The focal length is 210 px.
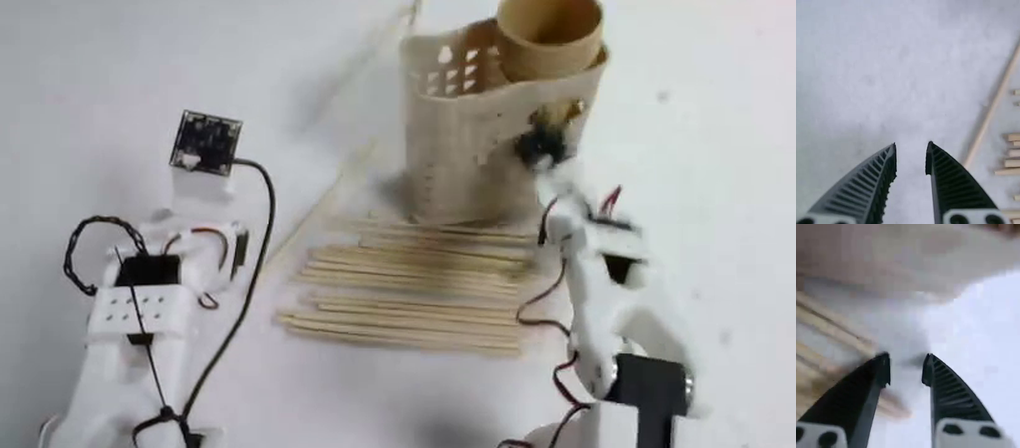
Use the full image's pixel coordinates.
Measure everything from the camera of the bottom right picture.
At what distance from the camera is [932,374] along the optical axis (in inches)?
4.36

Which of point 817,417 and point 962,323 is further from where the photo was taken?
point 962,323

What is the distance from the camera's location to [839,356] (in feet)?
0.389

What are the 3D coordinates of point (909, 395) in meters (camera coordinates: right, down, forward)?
(0.001, 0.038, 0.136)

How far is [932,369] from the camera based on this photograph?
0.113 meters

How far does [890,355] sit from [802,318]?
0.053m

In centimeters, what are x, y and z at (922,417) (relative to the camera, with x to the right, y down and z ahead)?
(1.0, 5.5, 14.3)

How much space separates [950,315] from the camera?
133mm

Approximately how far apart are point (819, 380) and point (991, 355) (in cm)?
11.0

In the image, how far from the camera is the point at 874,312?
12.1cm

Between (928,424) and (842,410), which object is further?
(928,424)

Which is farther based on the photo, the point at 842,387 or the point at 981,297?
the point at 981,297

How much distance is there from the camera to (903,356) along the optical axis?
13.0 centimetres

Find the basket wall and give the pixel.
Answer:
(884, 257)

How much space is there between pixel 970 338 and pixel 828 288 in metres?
0.092

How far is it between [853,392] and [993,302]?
10.2 cm

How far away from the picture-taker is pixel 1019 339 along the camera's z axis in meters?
0.147

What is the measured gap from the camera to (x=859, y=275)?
0.380ft
